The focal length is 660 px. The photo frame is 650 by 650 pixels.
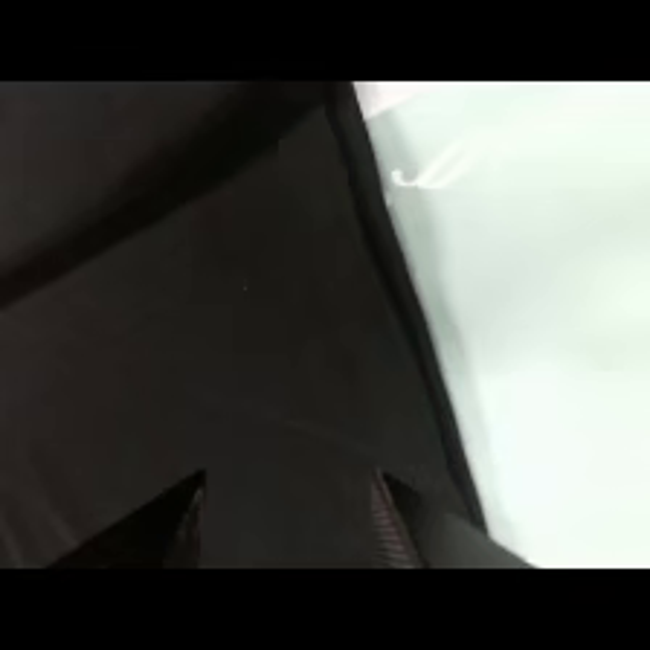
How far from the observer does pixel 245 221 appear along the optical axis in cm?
21.7

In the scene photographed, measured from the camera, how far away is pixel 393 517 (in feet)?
0.558

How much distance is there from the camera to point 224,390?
237mm

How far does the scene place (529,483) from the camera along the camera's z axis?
20.6 centimetres

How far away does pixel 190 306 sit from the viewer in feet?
0.760

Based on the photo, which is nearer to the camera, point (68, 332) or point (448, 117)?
point (448, 117)

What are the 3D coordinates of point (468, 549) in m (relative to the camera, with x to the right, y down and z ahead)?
(0.039, 0.039, 0.139)

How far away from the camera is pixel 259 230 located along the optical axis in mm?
216

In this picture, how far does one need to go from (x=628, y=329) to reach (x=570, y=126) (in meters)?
0.054

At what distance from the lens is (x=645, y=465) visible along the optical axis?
0.605 feet

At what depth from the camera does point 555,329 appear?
184 mm

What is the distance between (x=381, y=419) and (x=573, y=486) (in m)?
0.061

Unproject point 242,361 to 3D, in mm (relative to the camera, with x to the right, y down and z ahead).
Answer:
(-14, 0, 231)

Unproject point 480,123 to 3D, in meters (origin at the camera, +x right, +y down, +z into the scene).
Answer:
(0.052, -0.062, 0.175)

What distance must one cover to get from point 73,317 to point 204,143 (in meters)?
0.084

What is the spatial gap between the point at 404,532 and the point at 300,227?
101 mm

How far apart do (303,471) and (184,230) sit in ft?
0.307

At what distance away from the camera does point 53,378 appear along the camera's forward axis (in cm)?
25.9

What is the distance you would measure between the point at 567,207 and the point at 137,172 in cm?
13.7
